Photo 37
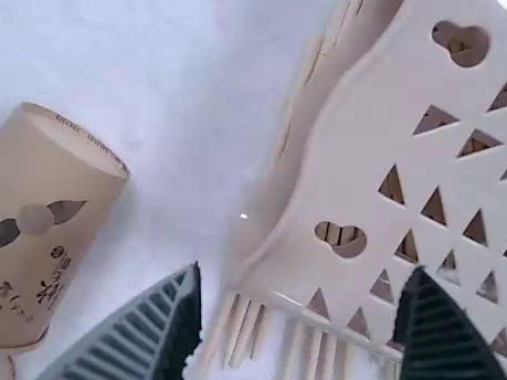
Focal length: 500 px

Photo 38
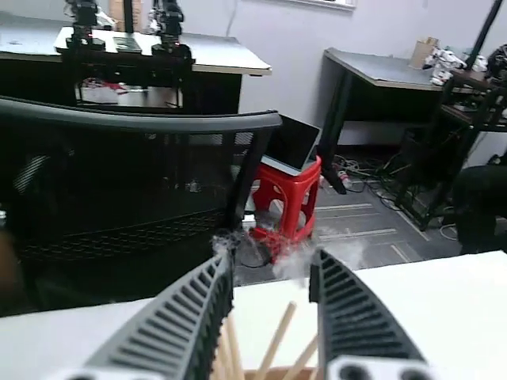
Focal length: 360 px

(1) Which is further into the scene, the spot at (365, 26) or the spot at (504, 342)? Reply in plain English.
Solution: Probably the spot at (365, 26).
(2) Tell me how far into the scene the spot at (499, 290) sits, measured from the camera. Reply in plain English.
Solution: Its depth is about 53.2 cm.
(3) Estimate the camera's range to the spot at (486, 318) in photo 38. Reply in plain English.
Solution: Depth: 48.9 cm.
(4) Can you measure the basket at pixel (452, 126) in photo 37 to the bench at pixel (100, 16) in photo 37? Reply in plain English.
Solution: The distance is about 16.1 cm.
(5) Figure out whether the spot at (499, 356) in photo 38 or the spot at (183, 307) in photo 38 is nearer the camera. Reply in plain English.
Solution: The spot at (183, 307) in photo 38 is closer.
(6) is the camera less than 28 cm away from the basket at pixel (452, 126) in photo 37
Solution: yes
